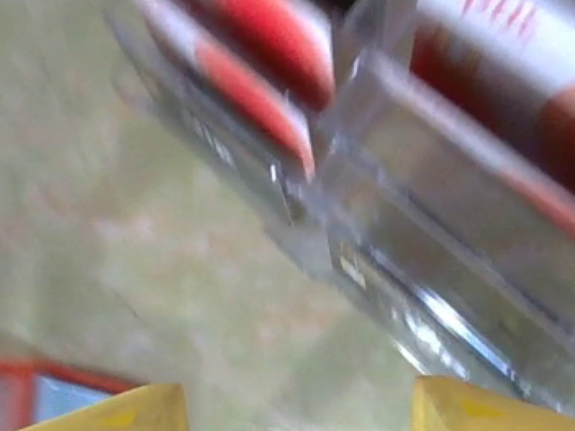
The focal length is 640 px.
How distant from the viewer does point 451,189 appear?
22.1 cm

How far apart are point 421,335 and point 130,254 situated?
0.436ft

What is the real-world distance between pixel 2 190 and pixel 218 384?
0.495ft

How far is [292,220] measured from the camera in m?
0.250

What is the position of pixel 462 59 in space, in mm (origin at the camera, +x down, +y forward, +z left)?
(-33, 134, -37)

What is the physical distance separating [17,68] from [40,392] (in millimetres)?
160

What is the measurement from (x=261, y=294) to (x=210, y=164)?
0.057 meters

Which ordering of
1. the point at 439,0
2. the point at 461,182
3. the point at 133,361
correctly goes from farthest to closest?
the point at 133,361 → the point at 461,182 → the point at 439,0

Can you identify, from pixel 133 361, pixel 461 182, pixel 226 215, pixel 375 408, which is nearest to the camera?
pixel 461 182

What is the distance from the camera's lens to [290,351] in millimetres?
254

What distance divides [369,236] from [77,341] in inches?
6.05

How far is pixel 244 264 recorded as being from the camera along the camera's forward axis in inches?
10.28

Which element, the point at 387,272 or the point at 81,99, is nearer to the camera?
the point at 387,272

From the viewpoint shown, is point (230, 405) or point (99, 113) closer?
point (230, 405)

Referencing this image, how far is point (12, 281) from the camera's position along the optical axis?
322 mm

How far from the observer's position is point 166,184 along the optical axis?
0.276 meters

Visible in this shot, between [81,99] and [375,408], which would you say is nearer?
[375,408]

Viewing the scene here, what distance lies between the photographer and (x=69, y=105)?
0.298 metres

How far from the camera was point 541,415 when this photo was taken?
0.079 metres

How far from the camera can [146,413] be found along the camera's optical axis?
82 mm

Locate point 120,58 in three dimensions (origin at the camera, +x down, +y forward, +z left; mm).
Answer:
(-71, 284, 76)

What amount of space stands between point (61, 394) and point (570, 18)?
281 mm

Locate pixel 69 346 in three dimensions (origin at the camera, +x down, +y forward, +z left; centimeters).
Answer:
(6.2, 30.7, 10.3)
